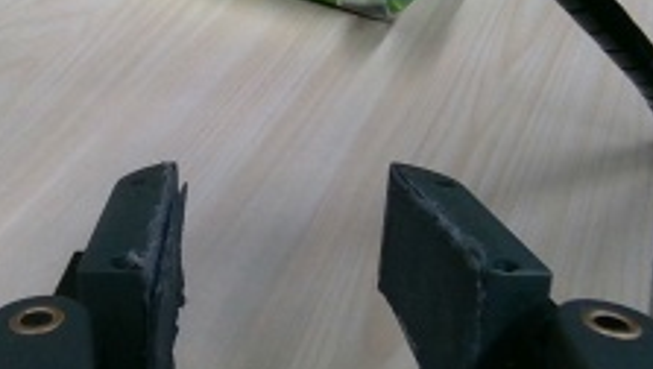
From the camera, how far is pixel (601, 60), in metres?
I'd estimate 0.298 metres.
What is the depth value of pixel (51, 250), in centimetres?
Looks like 18.4 centimetres.
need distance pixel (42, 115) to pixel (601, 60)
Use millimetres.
It comes to 237 millimetres.
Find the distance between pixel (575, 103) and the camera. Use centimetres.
Estimated at 27.4 centimetres.
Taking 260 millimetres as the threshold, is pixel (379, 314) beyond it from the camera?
no
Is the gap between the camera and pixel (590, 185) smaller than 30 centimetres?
yes
